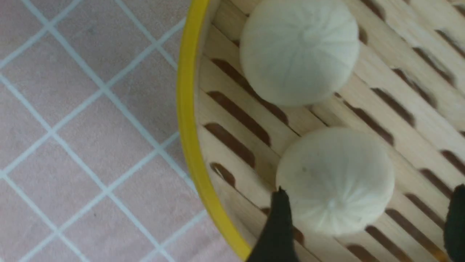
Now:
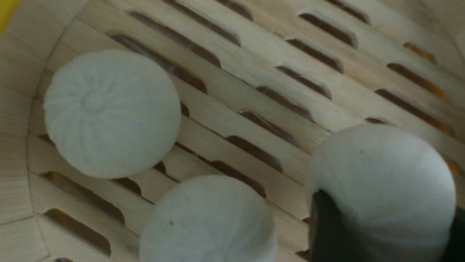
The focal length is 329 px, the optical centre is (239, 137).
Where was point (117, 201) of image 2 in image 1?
[269, 124]
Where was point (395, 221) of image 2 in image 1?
out of view
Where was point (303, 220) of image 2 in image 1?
[425, 175]
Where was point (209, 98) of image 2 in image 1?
[368, 50]
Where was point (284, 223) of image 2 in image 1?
[408, 174]
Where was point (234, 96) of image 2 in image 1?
[390, 51]
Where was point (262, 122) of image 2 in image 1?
[410, 81]
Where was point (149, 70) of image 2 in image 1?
[346, 13]
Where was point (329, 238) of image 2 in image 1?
on the gripper
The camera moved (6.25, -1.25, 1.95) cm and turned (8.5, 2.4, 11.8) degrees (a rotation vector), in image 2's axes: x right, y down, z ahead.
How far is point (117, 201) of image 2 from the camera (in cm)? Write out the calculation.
Same point in image 1: (269, 124)
Lens distortion: small
Corrected for the turn = (269, 124) rotated by (-8.5, -2.4, -11.8) degrees = (257, 168)
Disparity in x = 257 - 117 = 140 px
Pixels from centre = 257 - 239 = 18 px
Depth = (focal length · move right - pixels from centre · move ahead) / disparity = (329 · 6.25 - 18 · 1.95) / 140 = (2056.25 - 35.1) / 140 = 2021.15 / 140 = 14.4 cm
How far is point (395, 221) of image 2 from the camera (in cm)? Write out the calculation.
Same point in image 1: out of view, so can't triangulate
Depth ≈ 8.9 cm
